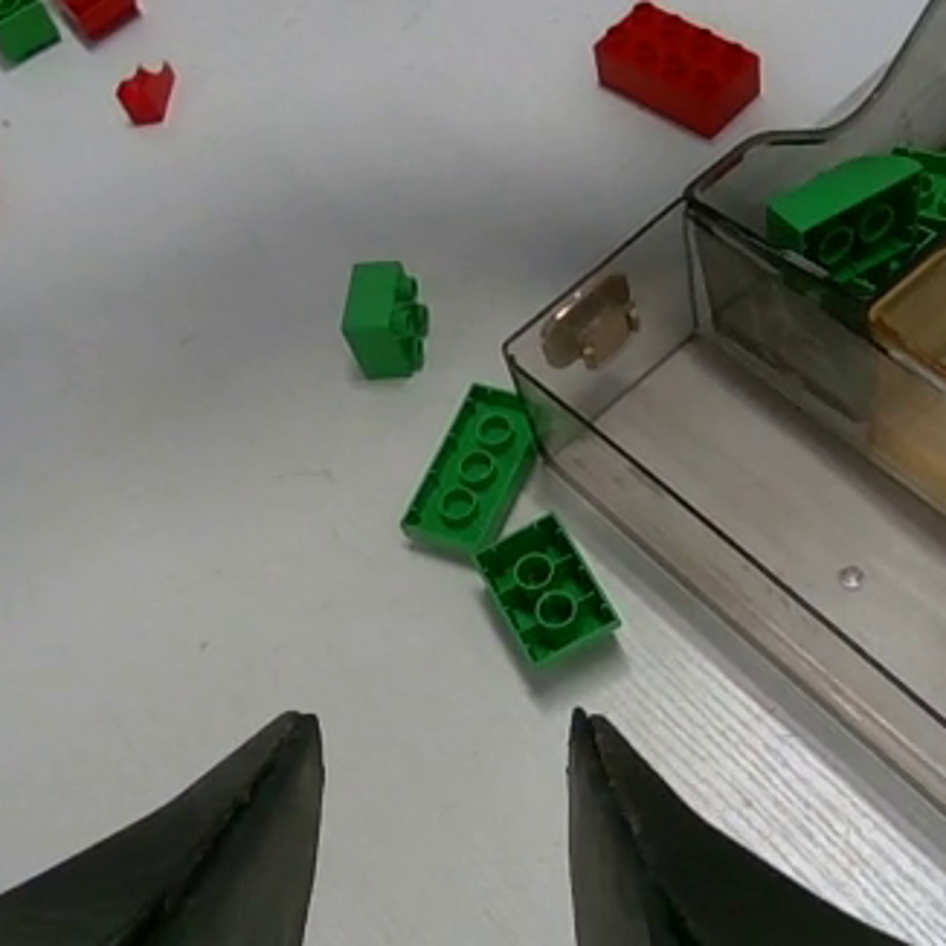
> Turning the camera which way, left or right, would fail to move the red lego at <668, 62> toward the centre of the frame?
left
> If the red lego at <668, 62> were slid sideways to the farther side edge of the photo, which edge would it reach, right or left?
left
